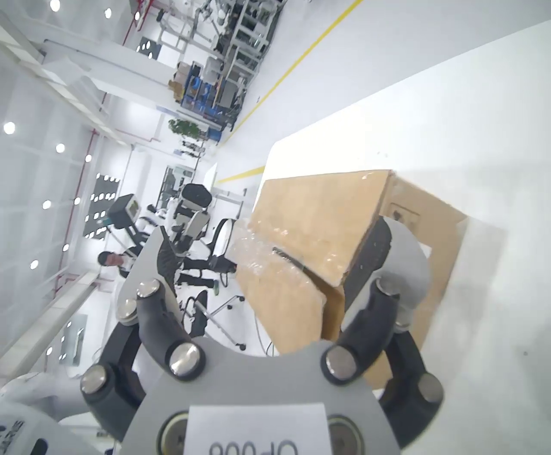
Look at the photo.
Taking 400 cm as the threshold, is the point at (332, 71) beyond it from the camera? No.
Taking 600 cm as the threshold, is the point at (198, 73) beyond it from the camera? No.
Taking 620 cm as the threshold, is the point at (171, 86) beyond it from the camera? No.
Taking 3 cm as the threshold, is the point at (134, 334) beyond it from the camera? Yes.
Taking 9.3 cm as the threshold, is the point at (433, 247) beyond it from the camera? Yes.
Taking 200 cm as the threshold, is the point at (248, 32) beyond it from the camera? Yes.
